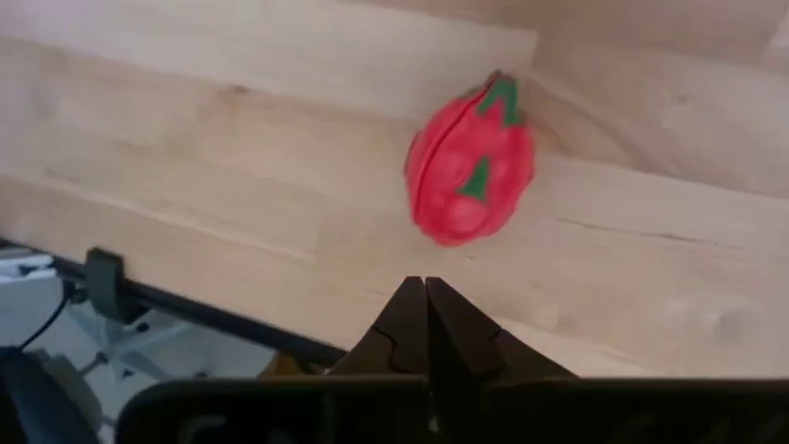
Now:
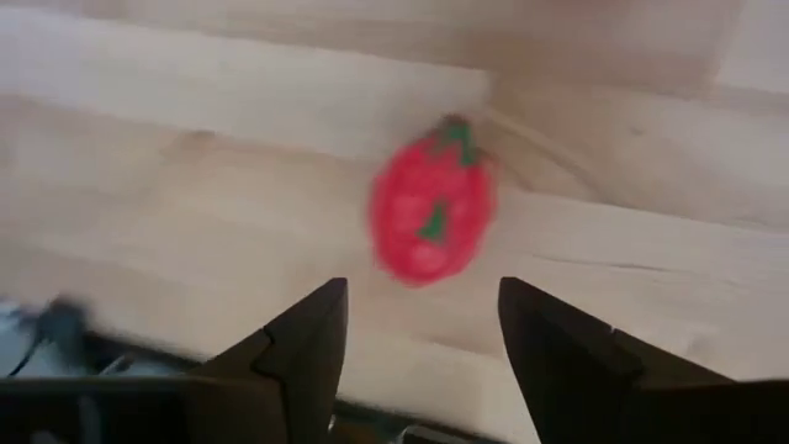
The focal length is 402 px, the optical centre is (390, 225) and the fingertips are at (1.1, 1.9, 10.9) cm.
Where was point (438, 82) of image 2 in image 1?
[482, 42]
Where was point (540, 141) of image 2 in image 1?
[582, 105]
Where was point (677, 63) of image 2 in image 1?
[732, 26]
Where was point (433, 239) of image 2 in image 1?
[474, 197]
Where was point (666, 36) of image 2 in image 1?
out of view
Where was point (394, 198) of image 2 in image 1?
[435, 155]
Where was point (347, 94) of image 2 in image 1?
[388, 52]
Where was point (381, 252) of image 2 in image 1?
[418, 208]
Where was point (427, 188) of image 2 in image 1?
[470, 145]
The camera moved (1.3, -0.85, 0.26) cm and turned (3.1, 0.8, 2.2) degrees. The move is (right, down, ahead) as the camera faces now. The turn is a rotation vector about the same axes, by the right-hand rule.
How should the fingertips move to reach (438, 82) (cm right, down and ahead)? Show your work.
In image 1: (482, 42)
Lens distortion: small
Without the rotation = (482, 42) rotated by (-3.1, -0.8, -2.2) degrees = (468, 65)
Parallax in x = 468 - 438 = 30 px
Pixels from centre = 468 - 390 = 78 px
Depth = (focal length × move right - pixels from centre × move ahead) / parallax = (402 × 1.3 - 78 × 0.26) / 30 = (522.6 - 20.28) / 30 = 502.32 / 30 = 16.7 cm
Right of the camera = (x - centre x) × depth / focal length = (438 - 390) × 16.7 / 402 = 2.0 cm
Down from the camera = (y - centre y) × depth / focal length = (82 - 225) × 16.7 / 402 = -5.9 cm
From the fingertips = (right, down, depth) - fingertips = (2.0, -5.9, 16.7) - (1.1, 1.9, 10.9) = (0.9, -7.8, 5.8) cm
Would closing now pinch that exact spot? no
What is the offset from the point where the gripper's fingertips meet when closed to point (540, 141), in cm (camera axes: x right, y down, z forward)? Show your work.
In image 1: (582, 105)
Lens distortion: small
Without the rotation = (582, 105) rotated by (-3.1, -0.8, -2.2) degrees = (568, 122)
Parallax in x = 568 - 540 = 28 px
Pixels from centre = 568 - 390 = 178 px
Depth = (focal length × move right - pixels from centre × move ahead) / parallax = (402 × 1.3 - 178 × 0.26) / 28 = (522.6 - 46.28) / 28 = 476.32 / 28 = 17.0 cm
Right of the camera = (x - centre x) × depth / focal length = (540 - 390) × 17.0 / 402 = 6.3 cm
Down from the camera = (y - centre y) × depth / focal length = (141 - 225) × 17.0 / 402 = -3.6 cm
From the fingertips = (right, down, depth) - fingertips = (6.3, -3.6, 17.0) - (1.1, 1.9, 10.9) = (5.2, -5.5, 6.1) cm
Would closing now pinch that exact spot? no
